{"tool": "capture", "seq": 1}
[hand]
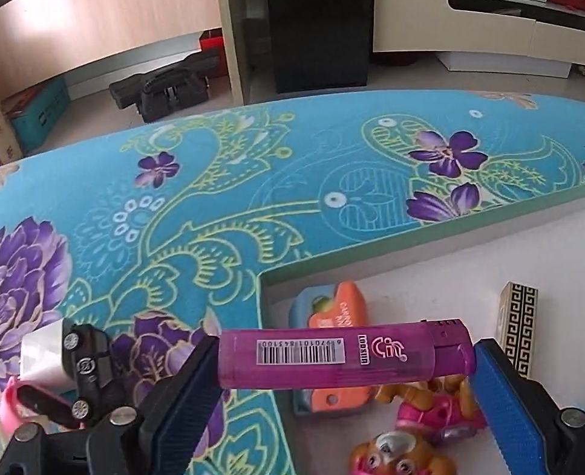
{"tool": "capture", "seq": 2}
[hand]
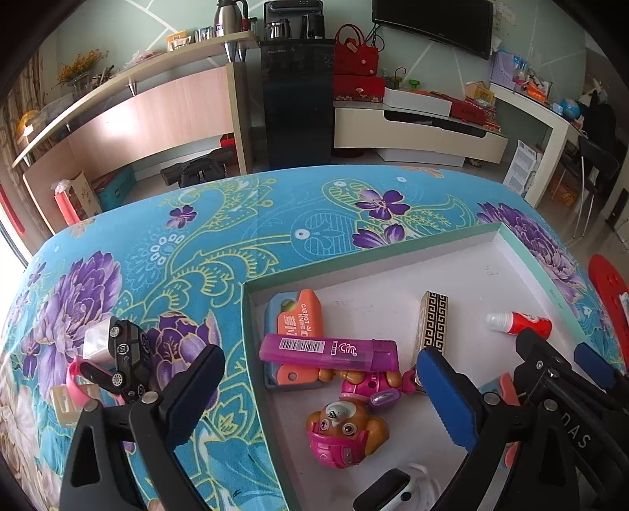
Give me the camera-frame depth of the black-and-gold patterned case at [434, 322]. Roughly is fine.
16 centimeters
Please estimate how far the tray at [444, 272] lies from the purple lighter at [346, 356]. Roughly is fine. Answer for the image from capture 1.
14 centimeters
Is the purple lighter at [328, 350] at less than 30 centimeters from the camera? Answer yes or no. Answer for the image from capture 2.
yes
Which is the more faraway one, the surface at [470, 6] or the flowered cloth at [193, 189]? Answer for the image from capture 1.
the surface at [470, 6]
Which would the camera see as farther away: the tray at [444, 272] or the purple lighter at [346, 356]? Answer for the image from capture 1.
the tray
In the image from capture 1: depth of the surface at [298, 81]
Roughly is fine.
119 centimeters
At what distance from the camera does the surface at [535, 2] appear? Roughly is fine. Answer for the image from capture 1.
97 centimeters
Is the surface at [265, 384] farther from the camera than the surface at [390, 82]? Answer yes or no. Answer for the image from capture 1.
no
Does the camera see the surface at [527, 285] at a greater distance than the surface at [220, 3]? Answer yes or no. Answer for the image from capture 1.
no
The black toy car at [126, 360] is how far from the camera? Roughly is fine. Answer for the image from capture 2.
13 centimeters
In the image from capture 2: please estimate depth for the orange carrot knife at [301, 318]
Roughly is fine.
16 centimeters
